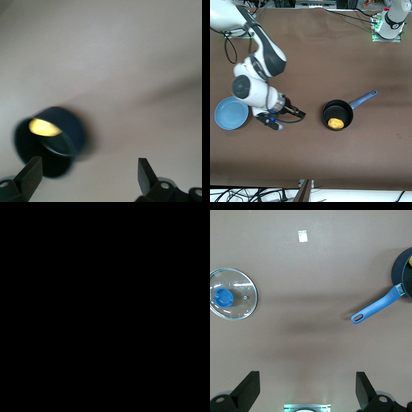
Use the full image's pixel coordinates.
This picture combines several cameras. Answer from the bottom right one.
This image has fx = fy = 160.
axial distance tip to the small white tag near column 303, row 236:
13.5 in.
L/R of the small white tag near column 303, row 236 w.r.t. gripper:
Left.
gripper-frame vertical shift to the small white tag near column 303, row 236:
10.2 in up.
